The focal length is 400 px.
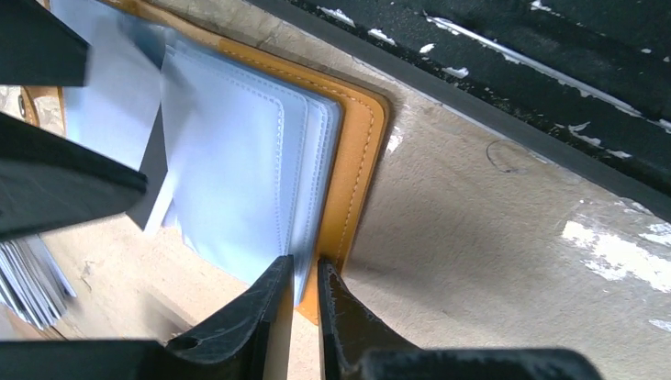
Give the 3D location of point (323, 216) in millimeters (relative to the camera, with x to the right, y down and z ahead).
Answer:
(-4, 9, 138)

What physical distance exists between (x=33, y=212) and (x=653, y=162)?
0.15 meters

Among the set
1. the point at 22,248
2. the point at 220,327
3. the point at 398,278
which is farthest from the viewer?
the point at 22,248

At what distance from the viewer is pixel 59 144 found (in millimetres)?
96

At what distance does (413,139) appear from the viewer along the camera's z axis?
0.11 meters

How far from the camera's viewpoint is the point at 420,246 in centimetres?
12.8

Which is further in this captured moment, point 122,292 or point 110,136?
point 122,292

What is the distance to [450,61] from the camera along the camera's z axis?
0.10 meters

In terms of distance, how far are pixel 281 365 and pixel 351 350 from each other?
0.05 meters

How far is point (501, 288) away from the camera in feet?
0.39

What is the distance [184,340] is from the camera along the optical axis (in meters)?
0.07

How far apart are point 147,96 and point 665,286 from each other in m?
0.17

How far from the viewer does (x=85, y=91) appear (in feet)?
0.53

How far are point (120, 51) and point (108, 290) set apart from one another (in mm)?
204

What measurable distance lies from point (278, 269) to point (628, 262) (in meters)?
0.10

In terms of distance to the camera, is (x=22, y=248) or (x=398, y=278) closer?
(x=398, y=278)

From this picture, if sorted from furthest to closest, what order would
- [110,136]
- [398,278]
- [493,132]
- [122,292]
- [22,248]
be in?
[22,248] → [122,292] → [110,136] → [398,278] → [493,132]

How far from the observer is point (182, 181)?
0.515 feet

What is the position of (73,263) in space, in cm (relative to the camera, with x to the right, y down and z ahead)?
(-20.0, 5.7, 29.3)

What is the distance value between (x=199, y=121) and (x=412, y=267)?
9.0cm

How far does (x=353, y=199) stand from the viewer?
0.13 meters

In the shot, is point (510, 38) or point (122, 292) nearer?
point (510, 38)

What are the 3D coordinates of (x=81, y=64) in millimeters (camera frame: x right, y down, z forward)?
(-96, -47, 147)
